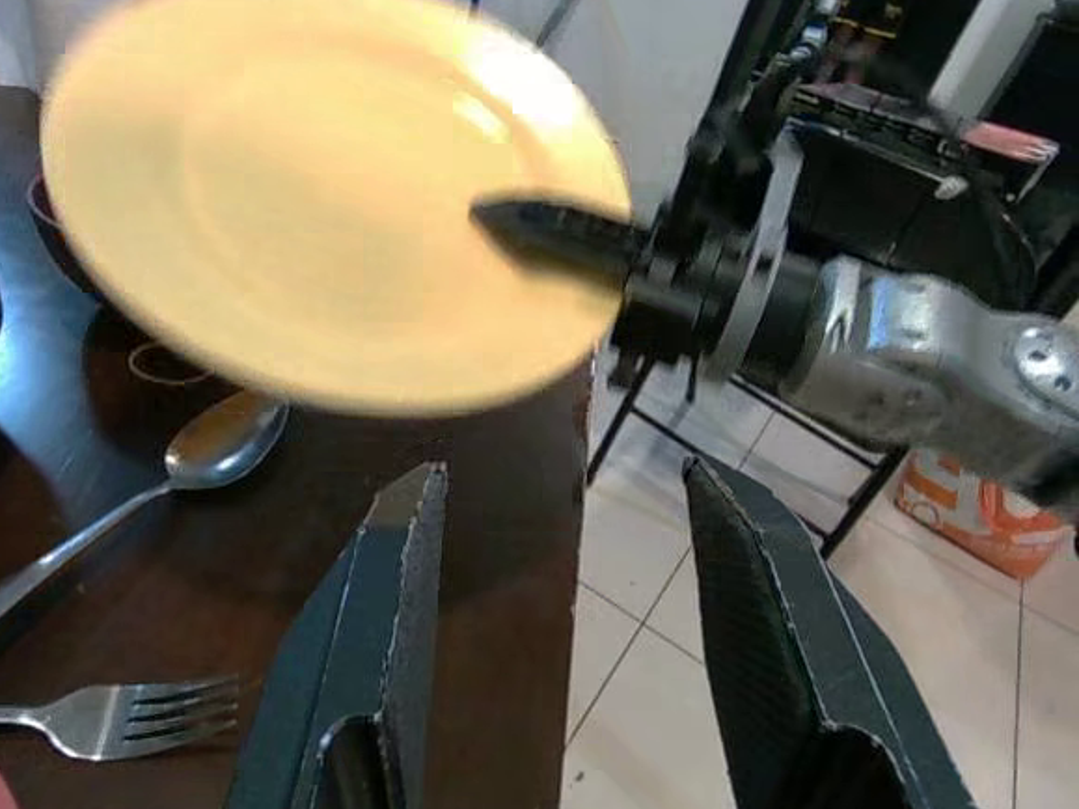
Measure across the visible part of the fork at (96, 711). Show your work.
Actual size ≈ 2.2 cm
Edges: (95, 686), (100, 758)
Size in the image = √((100 − 95)² + (758 − 686)²) = 72 px
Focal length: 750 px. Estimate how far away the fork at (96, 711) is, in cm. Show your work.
Distance = focal length × actual size ÷ size in the image = 750 × 2.2 ÷ 72 = 22.9 cm
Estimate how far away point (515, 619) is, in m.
0.307
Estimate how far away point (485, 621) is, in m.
0.304
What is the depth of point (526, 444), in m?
0.396
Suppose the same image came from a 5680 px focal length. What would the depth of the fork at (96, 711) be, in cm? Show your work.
Distance = focal length × actual size ÷ size in the image = 5680 × 2.2 ÷ 72 = 173.6 cm
